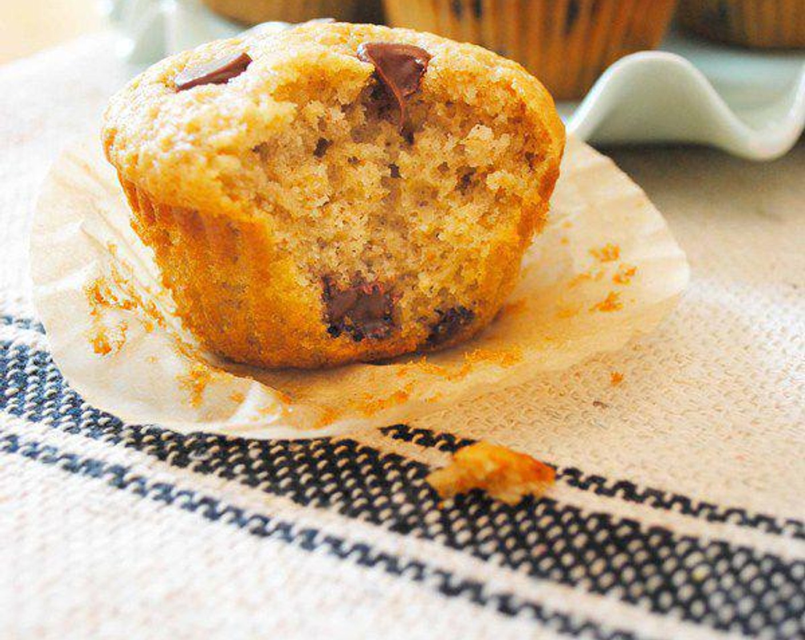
Q: Please report the distance between the lens and the bitten muffin @ (x=335, y=187). Answer in centimetres.
A: 22.6 cm, roughly.
Q: Quick check: how far is the bitten muffin @ (x=335, y=187) from the melted chocolate piece @ (x=397, y=68)? Answer in centimetres.
A: Just about 2.1 cm.
Q: How long would a straight line from the spot at pixel (x=120, y=428) to the spot at pixel (x=51, y=272) be? Answer in centimetres.
A: That's roughly 3.8 cm.
Q: Checking: how far is the melted chocolate piece @ (x=397, y=68) from my camera right now? Answer in centimetres.
A: The melted chocolate piece @ (x=397, y=68) sits about 22.2 cm away.
Q: Next: the muffin crumb @ (x=493, y=474) or the spot at pixel (x=421, y=110), which is closer to the camera?
A: The muffin crumb @ (x=493, y=474), I think.
Q: depth of the spot at pixel (x=348, y=179)
Answer in centimetres.
A: I'd say 22.6 cm.
Q: How far back from the lens is the spot at pixel (x=120, y=428)? Answer in centimetres.
A: Roughly 21.3 cm from the viewpoint.
Q: Range to the spot at pixel (x=51, y=272)? Answer in centimetres.
A: Depth: 23.8 cm.
